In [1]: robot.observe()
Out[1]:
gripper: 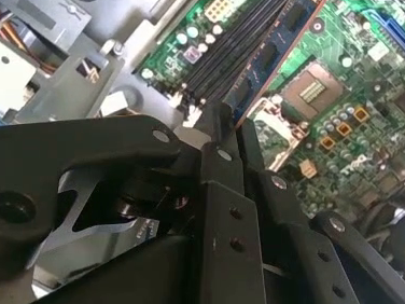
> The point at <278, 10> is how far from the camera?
Approx. 0.311 metres
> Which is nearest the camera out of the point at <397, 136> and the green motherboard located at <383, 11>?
The green motherboard located at <383, 11>
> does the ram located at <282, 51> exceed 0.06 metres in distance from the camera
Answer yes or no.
Yes
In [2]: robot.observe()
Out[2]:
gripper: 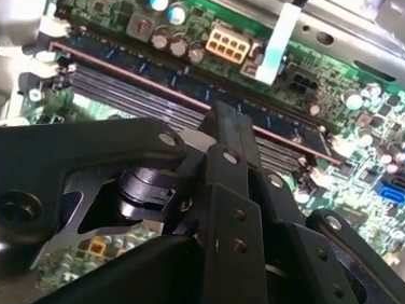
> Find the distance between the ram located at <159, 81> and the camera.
Approx. 0.185 metres
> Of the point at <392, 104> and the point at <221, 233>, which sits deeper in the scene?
The point at <392, 104>
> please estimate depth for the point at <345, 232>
Approx. 0.114 metres
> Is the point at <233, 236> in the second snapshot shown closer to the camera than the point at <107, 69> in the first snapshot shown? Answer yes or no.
Yes
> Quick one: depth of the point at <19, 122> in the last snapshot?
Approx. 0.224 metres
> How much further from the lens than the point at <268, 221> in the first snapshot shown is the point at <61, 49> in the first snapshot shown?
Approx. 0.189 metres
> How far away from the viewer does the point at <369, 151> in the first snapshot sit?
Approx. 0.378 metres
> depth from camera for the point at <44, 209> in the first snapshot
Approx. 0.072 metres
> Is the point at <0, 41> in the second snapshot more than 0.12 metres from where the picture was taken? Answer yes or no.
Yes
